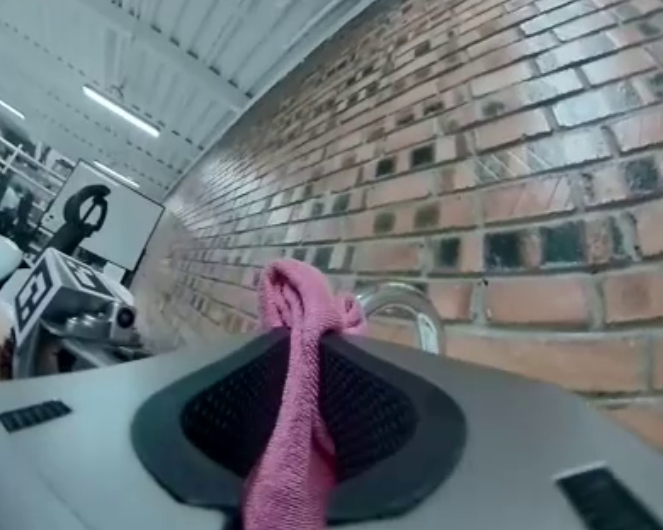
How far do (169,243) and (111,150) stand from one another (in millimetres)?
3986

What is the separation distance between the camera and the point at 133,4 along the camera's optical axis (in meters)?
1.084

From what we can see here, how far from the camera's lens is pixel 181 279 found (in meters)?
1.153

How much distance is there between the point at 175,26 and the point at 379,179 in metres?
2.501

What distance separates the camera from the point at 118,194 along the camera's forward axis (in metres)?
2.349

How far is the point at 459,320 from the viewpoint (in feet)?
0.985

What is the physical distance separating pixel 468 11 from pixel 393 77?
271mm

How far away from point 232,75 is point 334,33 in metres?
1.404

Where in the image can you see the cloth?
(293, 451)

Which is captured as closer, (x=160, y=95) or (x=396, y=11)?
(x=396, y=11)

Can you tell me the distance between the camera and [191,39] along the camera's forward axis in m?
1.510

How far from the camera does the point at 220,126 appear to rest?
2683mm

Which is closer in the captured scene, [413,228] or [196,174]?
[413,228]

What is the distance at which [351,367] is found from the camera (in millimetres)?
93

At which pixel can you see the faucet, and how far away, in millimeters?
(427, 315), 217 millimeters

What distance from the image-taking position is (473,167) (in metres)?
0.338

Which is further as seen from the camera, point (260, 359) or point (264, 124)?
point (264, 124)

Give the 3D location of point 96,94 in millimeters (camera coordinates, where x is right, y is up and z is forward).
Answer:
(-2696, 1801, 1782)

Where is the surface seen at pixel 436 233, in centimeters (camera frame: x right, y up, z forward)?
(14.9, 4.1, 35.5)
